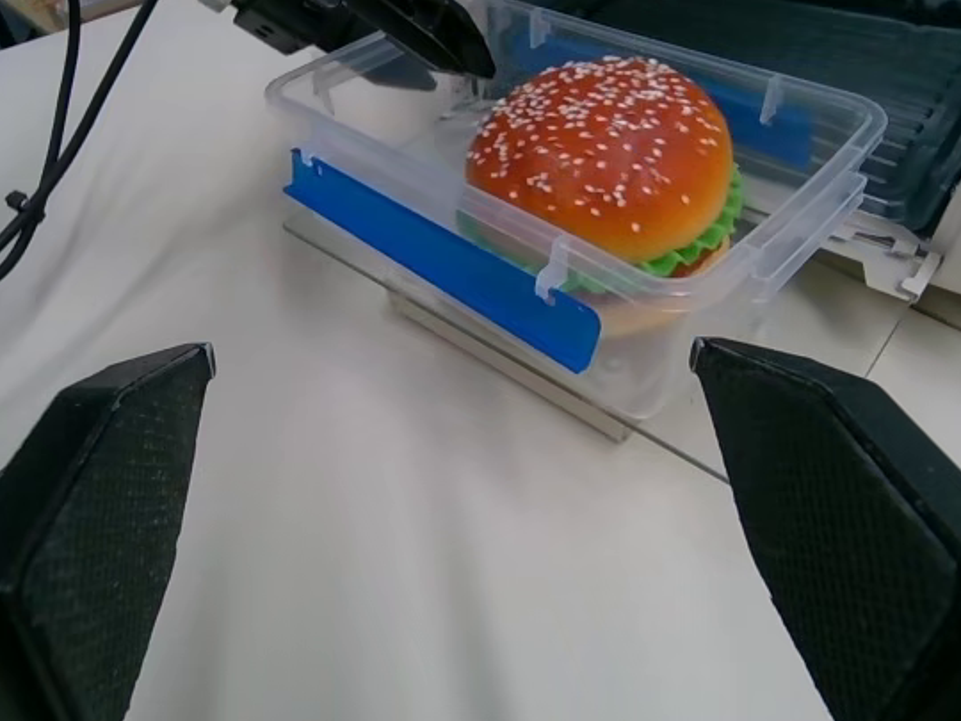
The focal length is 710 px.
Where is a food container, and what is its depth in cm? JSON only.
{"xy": [401, 203], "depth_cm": 25.6}
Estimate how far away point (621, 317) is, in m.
0.212
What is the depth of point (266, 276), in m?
0.353
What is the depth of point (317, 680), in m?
0.207
